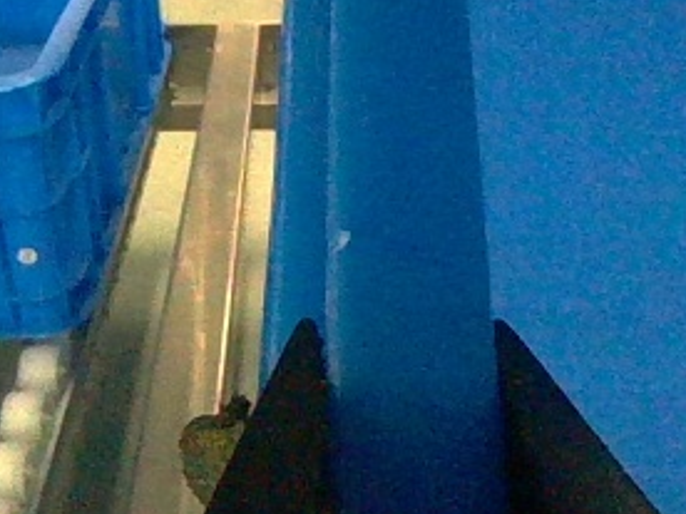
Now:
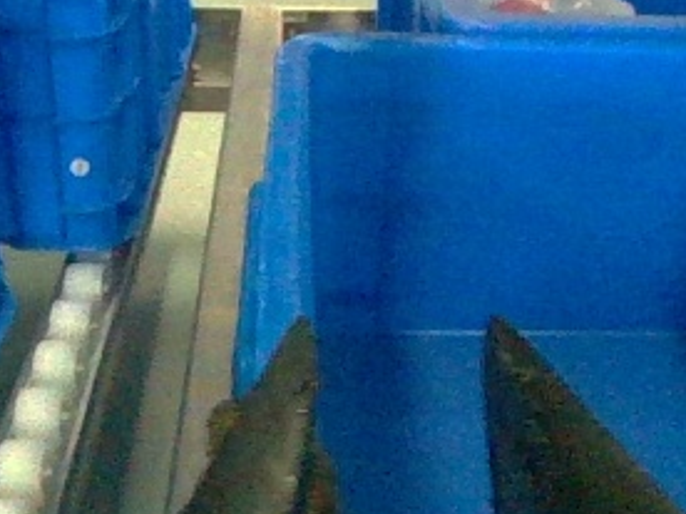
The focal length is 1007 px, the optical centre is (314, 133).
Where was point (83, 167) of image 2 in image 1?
[31, 256]
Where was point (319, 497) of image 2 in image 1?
on the gripper
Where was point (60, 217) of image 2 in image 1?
[11, 305]
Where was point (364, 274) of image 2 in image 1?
hidden
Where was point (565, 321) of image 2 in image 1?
hidden
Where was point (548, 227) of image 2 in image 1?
hidden
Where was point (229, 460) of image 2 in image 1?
on the gripper
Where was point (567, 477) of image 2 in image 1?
on the gripper
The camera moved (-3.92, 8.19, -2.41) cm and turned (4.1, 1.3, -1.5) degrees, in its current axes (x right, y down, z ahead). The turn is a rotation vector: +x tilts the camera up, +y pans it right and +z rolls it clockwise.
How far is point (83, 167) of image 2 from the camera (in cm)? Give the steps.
Match in image 1: (31, 256)
Lens distortion: small
Corrected for the turn = (31, 256) rotated by (-4.1, -1.3, 1.5) degrees = (-1, 323)
Disparity in y = 323 − 167 = 156 px
Pixels from centre = 323 − 133 = 190 px
Depth = (focal length × move down − pixels from centre × move ahead) ÷ disparity = (1007 × 8.19 − 190 × (-2.41)) ÷ 156 = (8247.33 − (-457.9)) ÷ 156 = 8705.23 ÷ 156 = 55.8 cm
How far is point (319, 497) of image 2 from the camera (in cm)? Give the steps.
Match in image 1: it moves with the camera, so can't triangulate
Estimated depth ≈ 9.6 cm
